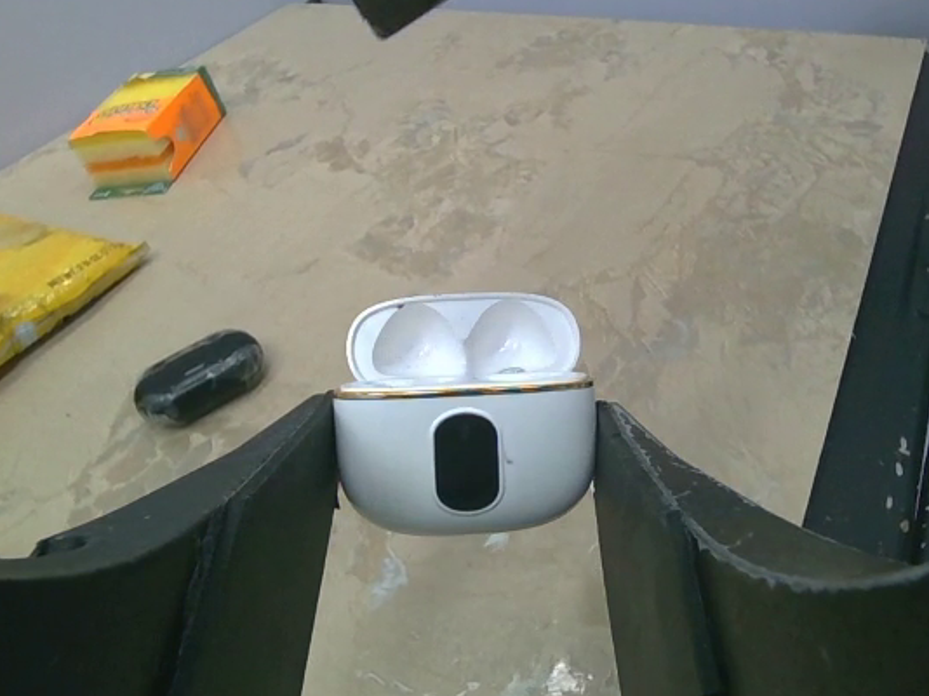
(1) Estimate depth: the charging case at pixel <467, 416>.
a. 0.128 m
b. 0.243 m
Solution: a
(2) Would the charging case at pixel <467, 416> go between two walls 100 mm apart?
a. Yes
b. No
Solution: a
